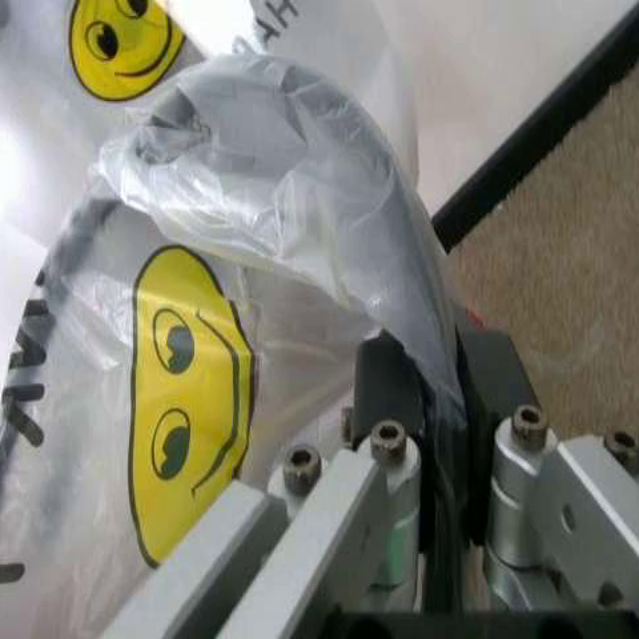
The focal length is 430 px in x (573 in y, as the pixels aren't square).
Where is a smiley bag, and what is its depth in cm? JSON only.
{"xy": [249, 233], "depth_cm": 13.5}
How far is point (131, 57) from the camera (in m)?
0.315
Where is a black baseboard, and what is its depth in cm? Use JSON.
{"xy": [550, 133], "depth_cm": 47.5}
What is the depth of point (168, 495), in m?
0.172
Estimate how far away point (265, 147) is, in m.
0.138
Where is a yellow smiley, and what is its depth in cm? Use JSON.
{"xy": [124, 40], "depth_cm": 30.7}
